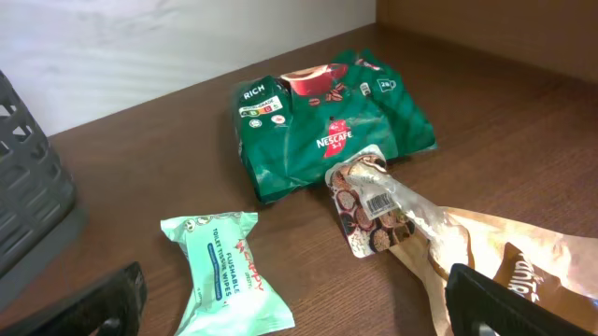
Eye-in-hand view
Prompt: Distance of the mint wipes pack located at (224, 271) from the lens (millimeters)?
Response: 216 millimeters

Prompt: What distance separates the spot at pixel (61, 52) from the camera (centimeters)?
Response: 46.9 centimeters

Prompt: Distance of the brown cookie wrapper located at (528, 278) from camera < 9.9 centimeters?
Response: no

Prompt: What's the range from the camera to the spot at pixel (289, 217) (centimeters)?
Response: 30.5 centimeters

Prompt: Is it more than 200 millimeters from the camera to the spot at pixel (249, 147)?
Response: yes

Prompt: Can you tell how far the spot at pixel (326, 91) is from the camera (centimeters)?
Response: 32.2 centimeters

